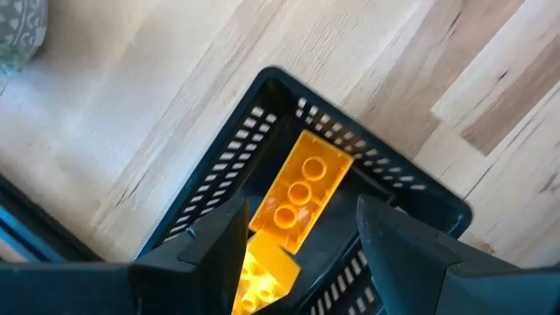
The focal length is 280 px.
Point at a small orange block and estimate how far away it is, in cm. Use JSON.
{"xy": [316, 167], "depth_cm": 15.7}
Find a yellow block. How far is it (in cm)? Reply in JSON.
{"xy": [271, 270], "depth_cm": 14.6}
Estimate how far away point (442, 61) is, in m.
0.166
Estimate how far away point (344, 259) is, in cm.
18.0
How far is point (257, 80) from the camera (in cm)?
12.6
